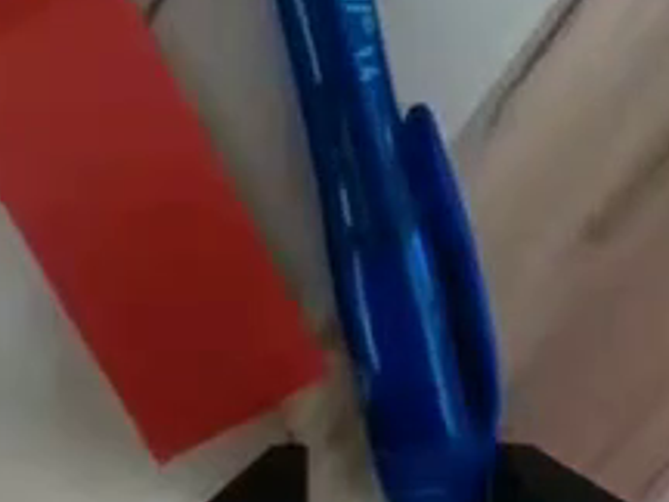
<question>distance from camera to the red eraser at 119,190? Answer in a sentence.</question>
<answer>The photo places the red eraser at 119,190 at a depth of 0.098 m.</answer>
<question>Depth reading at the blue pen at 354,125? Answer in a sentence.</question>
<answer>The camera depth at the blue pen at 354,125 is 0.098 m.</answer>
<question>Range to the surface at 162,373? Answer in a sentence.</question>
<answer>The surface at 162,373 is at a depth of 0.101 m.</answer>
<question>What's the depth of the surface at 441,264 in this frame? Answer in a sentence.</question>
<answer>The surface at 441,264 is at a depth of 0.101 m.</answer>
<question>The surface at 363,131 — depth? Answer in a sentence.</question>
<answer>In this image, the depth of the surface at 363,131 is roughly 0.098 m.</answer>
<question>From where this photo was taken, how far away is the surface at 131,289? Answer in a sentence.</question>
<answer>The z-distance from the camera to the surface at 131,289 is 0.099 m.</answer>
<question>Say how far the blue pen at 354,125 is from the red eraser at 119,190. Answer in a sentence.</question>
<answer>The red eraser at 119,190 lies at a distance from the blue pen at 354,125 of about 0.024 m.</answer>
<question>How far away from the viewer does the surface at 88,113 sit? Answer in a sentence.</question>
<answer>The depth of the surface at 88,113 is 0.097 m.</answer>
